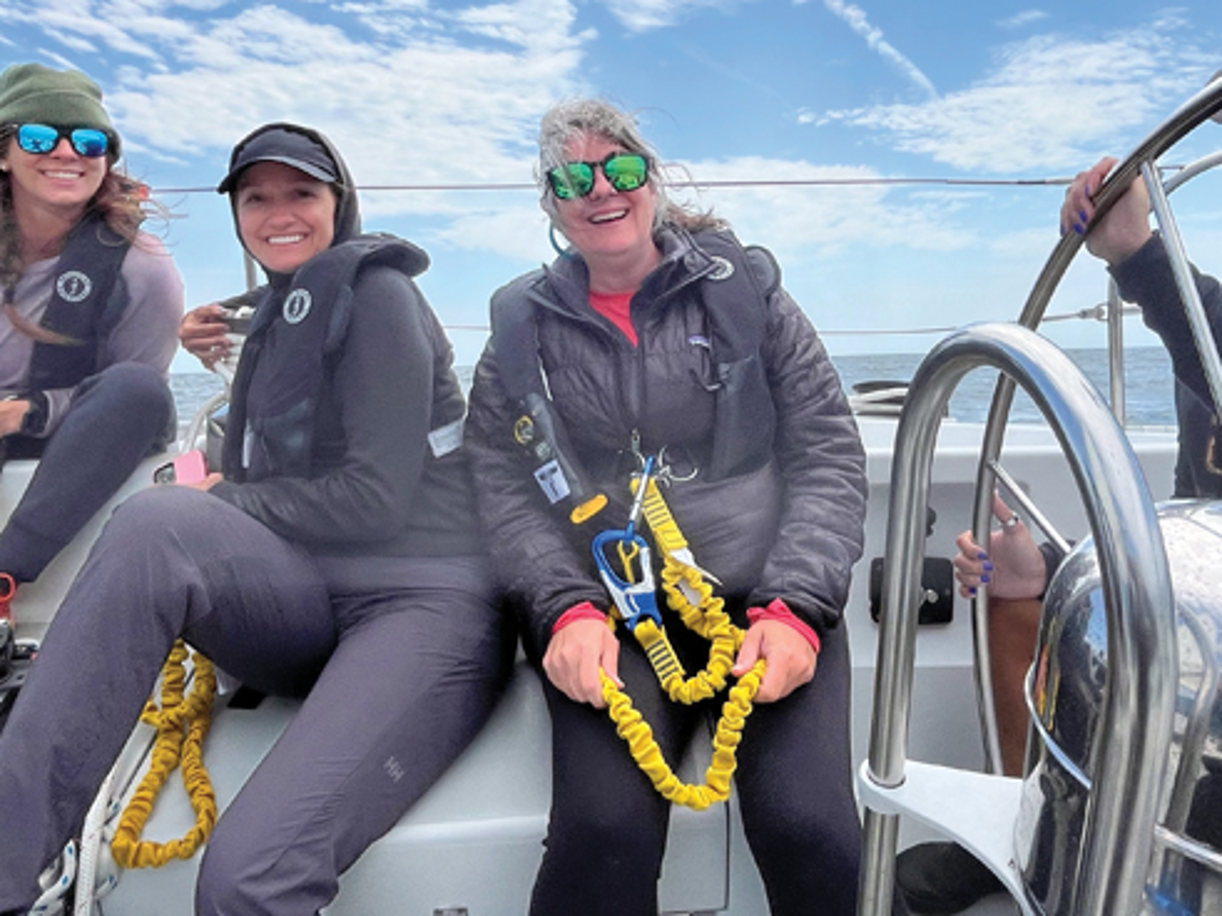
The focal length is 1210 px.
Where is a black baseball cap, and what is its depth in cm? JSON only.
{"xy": [284, 155], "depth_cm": 156.8}
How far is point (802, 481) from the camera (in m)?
1.545
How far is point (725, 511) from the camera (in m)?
1.522
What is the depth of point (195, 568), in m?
1.315
